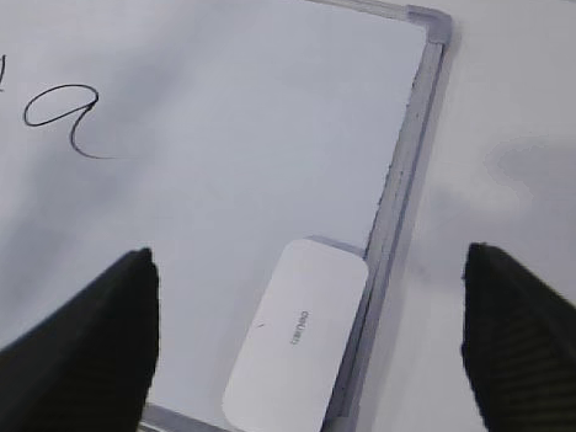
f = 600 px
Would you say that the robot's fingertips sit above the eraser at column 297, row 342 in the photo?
yes
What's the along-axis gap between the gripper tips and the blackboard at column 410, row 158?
about 0.361 m
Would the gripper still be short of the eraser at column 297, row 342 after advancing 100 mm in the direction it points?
yes
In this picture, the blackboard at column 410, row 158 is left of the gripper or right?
right
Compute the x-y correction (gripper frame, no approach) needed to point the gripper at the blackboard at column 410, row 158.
0.091 m right; 0.137 m down
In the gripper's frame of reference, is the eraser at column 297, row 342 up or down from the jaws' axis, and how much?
0.190 m down
